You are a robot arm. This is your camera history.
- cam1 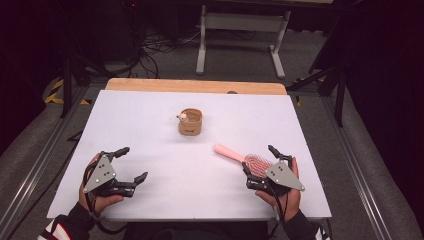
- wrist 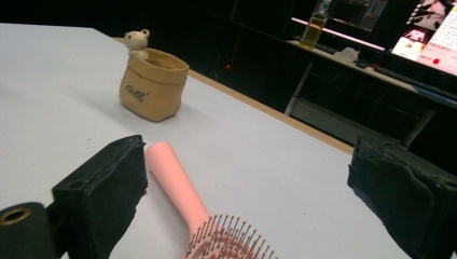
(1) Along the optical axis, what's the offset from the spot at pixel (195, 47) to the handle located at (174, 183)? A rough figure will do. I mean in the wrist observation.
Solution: -158 centimetres
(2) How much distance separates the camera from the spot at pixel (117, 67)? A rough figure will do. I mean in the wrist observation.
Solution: 44 centimetres
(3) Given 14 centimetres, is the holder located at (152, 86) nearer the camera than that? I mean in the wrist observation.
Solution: no
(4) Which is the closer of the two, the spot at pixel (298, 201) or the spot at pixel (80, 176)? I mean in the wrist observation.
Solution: the spot at pixel (80, 176)
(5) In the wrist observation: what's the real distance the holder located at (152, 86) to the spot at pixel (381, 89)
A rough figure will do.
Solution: 104 centimetres
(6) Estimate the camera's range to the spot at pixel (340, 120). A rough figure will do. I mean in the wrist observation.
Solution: 165 centimetres
